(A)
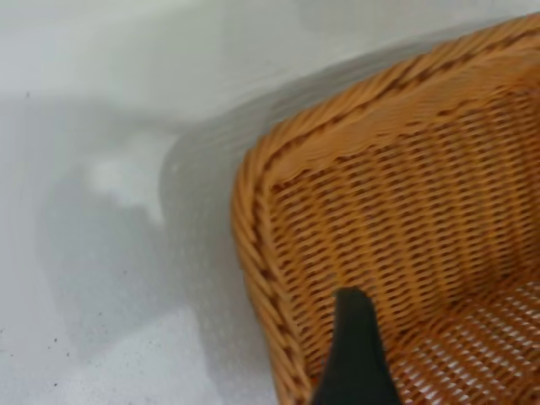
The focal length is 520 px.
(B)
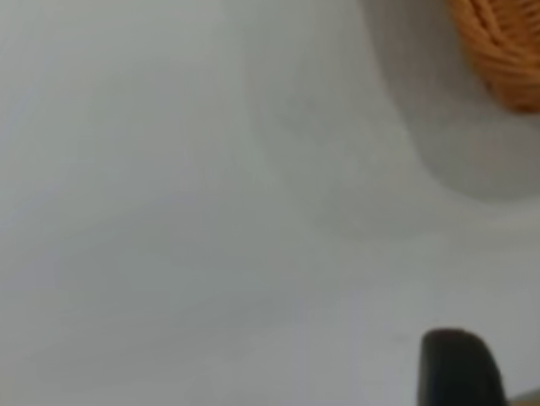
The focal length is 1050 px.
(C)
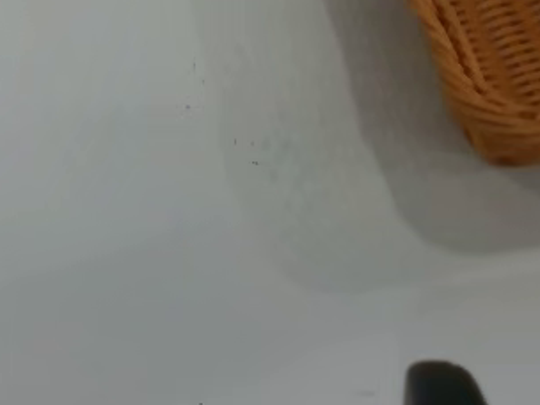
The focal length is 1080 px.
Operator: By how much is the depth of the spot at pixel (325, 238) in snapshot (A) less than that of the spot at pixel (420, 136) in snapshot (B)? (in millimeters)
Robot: 165 millimetres
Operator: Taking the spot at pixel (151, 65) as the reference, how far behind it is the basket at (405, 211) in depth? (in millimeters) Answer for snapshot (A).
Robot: 56 millimetres
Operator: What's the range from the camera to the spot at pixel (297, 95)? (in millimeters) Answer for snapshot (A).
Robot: 307 millimetres
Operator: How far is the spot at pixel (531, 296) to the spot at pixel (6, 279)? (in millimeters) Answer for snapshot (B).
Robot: 221 millimetres
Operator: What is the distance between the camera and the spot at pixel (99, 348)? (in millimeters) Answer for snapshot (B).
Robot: 434 millimetres
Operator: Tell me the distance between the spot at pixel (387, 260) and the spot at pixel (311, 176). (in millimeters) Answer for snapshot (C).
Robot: 51 millimetres
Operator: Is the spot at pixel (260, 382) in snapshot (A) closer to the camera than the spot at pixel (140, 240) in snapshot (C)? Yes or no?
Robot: yes
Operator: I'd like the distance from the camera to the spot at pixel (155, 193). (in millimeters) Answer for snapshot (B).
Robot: 462 millimetres
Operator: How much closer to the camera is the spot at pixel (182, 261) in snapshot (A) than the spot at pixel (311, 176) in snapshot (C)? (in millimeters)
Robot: 190 millimetres
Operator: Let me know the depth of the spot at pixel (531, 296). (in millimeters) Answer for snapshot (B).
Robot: 441 millimetres
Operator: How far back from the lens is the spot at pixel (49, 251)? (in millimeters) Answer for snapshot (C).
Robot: 458 millimetres
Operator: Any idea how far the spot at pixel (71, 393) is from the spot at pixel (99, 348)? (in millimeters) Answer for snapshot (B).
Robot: 20 millimetres
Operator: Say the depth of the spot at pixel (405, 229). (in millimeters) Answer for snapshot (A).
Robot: 328 millimetres
